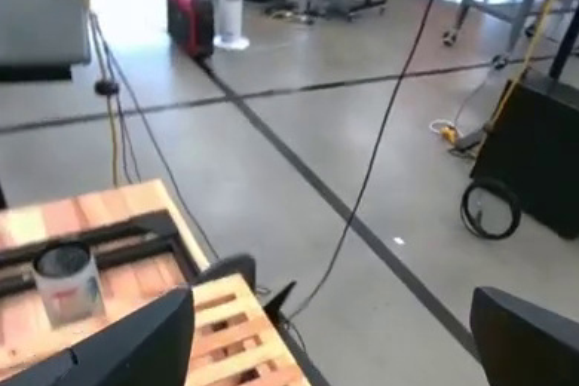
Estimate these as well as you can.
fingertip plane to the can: 32.6 cm.
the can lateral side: Left.
